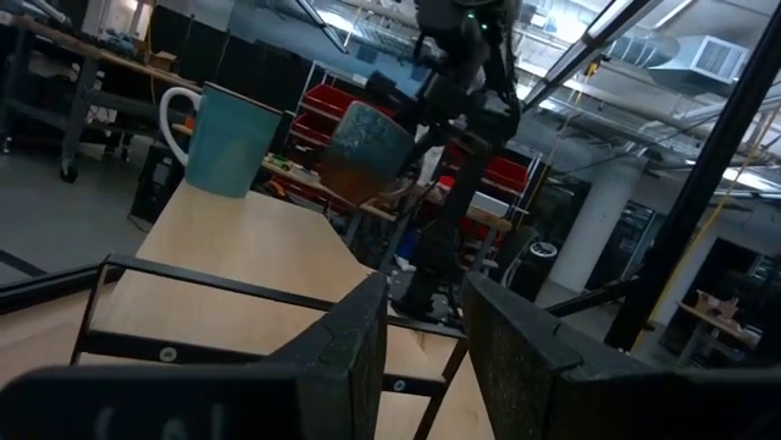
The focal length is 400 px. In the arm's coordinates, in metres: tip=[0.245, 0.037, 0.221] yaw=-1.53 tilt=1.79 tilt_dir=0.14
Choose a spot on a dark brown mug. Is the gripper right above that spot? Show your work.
Dark brown mug: at (369, 150)
Where the gripper would land: below the picture
Gap right in the picture ~ -0.064 m
Gap up in the picture ~ 0.383 m
Picture right, in the arm's axes = (cos(yaw), sin(yaw)) = (cos(-1.53), sin(-1.53)) = (0.041, -0.999)
Picture up, in the arm's axes = (-sin(yaw), cos(yaw)) = (0.999, 0.041)
Move = gap right * picture right + gap up * picture up = -0.064 * (0.041, -0.999) + 0.383 * (0.999, 0.041) = (0.380, 0.080) m
New position = tip + move = (0.245, 0.037) + (0.380, 0.080) = (0.625, 0.117) m
Distance to move = sqrt(0.380**2 + 0.080**2) = 0.388 m
Lined up (within 0.02 m)? 0.388 >= 0.02, so no
